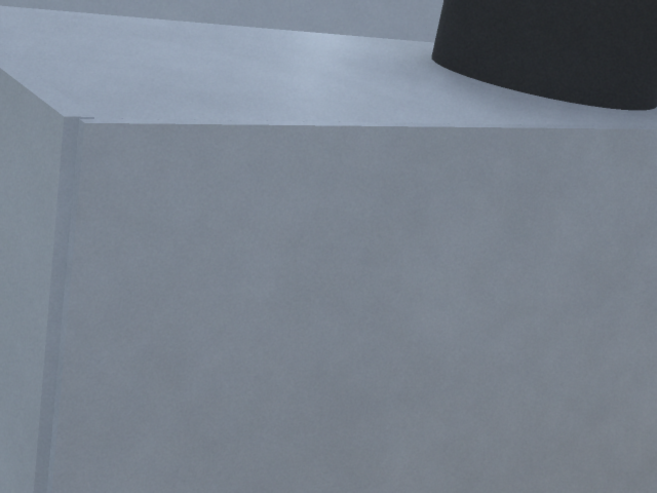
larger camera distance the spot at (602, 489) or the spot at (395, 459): the spot at (602, 489)
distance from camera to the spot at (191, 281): 254 mm
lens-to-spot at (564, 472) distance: 416 mm
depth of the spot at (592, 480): 434 mm
